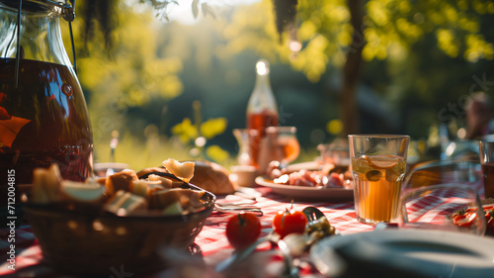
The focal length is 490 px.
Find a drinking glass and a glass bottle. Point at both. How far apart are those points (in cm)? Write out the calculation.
Drinking glass: pixel (377, 175), depth: about 78.7 cm
Glass bottle: pixel (261, 108), depth: about 143.4 cm
Difference in the image plane: about 22.6 cm
Depth difference = 143.4 - 78.7 = 64.7 cm
Straight-line distance = sqrt(difference in the image plane^2 + depth difference^2) = sqrt(22.6^2 + 64.7^2) = 68.5 cm
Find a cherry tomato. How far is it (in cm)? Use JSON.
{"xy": [243, 230], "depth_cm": 63.8}
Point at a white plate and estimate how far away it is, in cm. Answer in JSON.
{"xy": [307, 191], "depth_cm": 95.1}
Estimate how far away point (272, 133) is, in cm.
132.0
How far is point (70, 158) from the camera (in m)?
0.726
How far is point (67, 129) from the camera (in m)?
0.729
